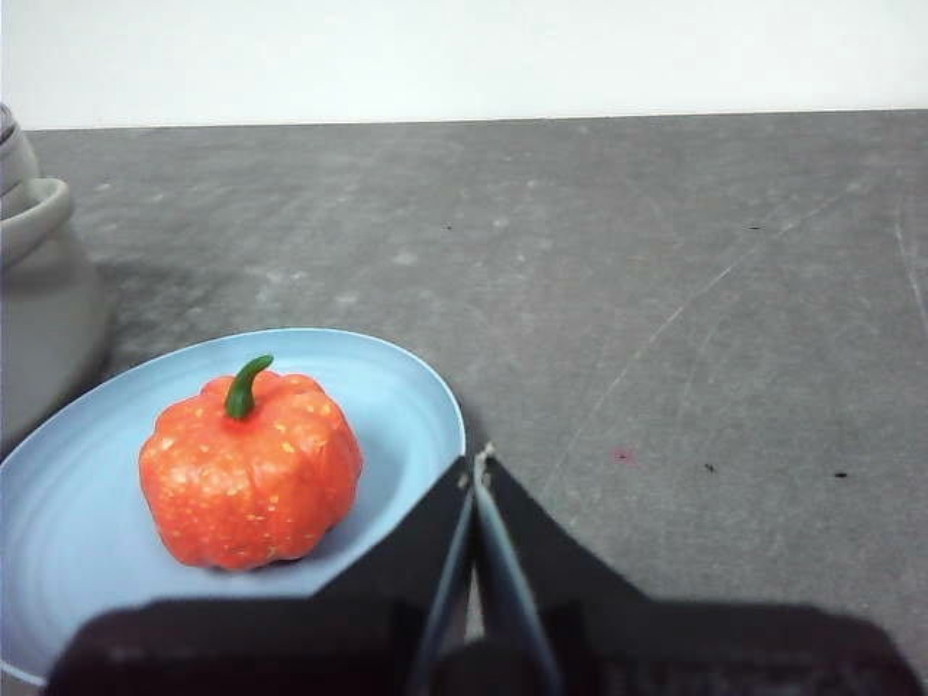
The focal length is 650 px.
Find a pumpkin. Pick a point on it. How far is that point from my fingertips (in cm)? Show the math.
Where the fingertips would meet: at (475, 472), depth ≈ 13.4 cm
Pumpkin: at (251, 471), depth ≈ 22.7 cm
Forward = object depth - fingertip depth = 22.7 - 13.4 = 9.3 cm
Right of the fingertips ≈ -7.7 cm
Down from the fingertips ≈ 1.8 cm
Distance = √(forward² + right² + down²) = √(9.3² + (-7.7)² + 1.8²) = 12.2 cm
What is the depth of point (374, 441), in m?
0.31
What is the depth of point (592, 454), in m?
0.30
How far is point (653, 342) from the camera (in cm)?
36.0
